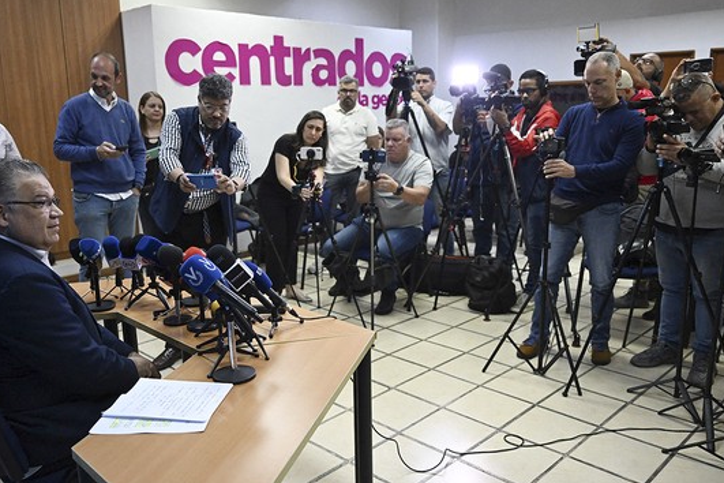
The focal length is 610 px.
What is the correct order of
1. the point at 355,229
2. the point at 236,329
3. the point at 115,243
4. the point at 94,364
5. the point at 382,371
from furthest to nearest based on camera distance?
the point at 355,229 > the point at 382,371 > the point at 115,243 > the point at 236,329 > the point at 94,364

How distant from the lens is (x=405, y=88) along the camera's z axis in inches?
178

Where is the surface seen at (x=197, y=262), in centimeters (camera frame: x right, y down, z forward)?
(-48, 6, 174)

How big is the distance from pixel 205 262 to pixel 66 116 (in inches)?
85.1

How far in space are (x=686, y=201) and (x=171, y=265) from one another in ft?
7.89

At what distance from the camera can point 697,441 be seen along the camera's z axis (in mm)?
2621

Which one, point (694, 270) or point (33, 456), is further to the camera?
point (694, 270)

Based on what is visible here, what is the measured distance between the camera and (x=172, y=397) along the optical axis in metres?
1.62

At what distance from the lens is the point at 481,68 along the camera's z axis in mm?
8286

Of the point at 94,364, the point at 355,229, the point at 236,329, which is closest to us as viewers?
the point at 94,364

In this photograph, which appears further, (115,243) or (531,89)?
(531,89)

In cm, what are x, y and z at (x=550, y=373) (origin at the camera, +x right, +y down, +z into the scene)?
(103, 72, 335)

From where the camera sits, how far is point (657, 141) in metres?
2.64

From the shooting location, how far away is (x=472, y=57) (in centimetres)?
836

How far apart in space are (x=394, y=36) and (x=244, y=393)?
6351 millimetres

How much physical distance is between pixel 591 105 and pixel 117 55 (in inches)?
163

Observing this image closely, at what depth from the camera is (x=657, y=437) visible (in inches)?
105

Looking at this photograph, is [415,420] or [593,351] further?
[593,351]

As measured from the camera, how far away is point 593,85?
303 cm

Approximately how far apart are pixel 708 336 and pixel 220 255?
2493 mm

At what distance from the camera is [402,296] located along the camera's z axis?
15.6 feet

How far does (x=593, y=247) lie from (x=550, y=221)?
30 centimetres

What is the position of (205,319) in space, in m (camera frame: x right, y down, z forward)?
(-0.58, 0.29, 2.23)
